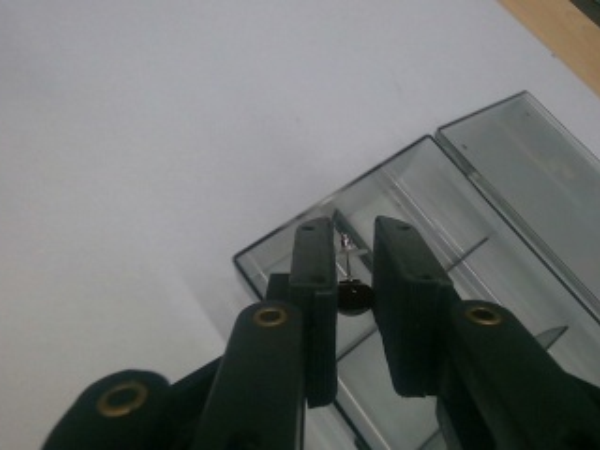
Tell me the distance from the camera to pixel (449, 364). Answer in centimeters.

7.0 cm.

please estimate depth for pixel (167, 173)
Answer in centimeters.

23.7 cm.

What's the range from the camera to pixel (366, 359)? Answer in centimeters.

20.8 cm.

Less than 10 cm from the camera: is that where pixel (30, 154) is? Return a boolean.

False

